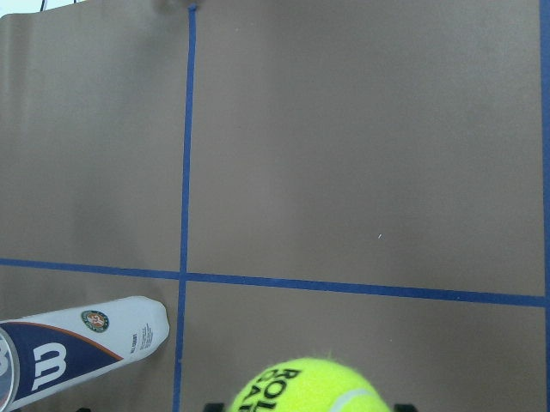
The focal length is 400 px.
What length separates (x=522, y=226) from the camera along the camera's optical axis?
0.376 meters

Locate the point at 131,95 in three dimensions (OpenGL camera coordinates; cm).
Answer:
(-20.1, 15.2, -55.2)

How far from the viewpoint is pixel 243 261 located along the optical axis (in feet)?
1.550

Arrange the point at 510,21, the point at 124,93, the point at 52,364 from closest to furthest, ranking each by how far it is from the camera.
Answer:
1. the point at 52,364
2. the point at 510,21
3. the point at 124,93

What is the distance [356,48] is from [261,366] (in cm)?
37.7

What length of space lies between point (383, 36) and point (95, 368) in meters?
0.445

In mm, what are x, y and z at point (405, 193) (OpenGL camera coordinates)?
(136, 12, -416)

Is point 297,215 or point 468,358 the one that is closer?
point 468,358

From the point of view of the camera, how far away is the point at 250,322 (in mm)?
462

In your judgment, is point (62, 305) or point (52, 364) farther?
point (62, 305)

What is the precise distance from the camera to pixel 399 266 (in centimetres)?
41.2

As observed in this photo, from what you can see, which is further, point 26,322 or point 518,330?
point 518,330

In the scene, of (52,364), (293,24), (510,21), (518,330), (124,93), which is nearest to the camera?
(52,364)

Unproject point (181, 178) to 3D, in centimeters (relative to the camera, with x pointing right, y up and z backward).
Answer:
(-12.1, 3.4, -51.2)

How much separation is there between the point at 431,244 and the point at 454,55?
7.77 inches

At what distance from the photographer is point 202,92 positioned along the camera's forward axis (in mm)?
513

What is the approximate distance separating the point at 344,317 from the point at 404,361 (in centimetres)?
7.3

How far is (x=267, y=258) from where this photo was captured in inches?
18.18

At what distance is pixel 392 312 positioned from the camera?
16.13 inches

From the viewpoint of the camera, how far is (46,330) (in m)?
0.322

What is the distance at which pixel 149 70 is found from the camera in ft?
1.789

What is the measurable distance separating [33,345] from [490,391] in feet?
1.316

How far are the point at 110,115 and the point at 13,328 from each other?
1.127 ft
